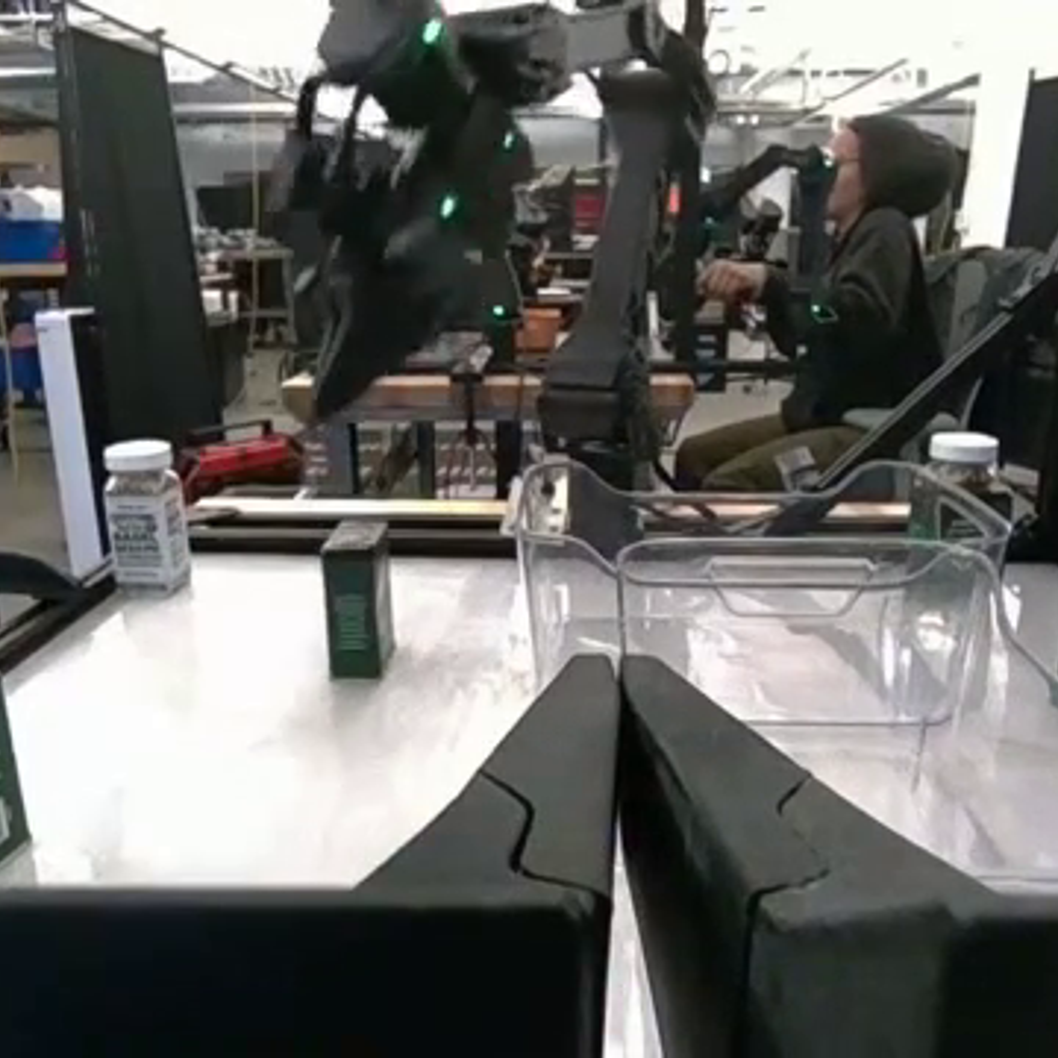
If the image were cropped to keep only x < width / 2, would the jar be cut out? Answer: no
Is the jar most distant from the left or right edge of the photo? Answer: right
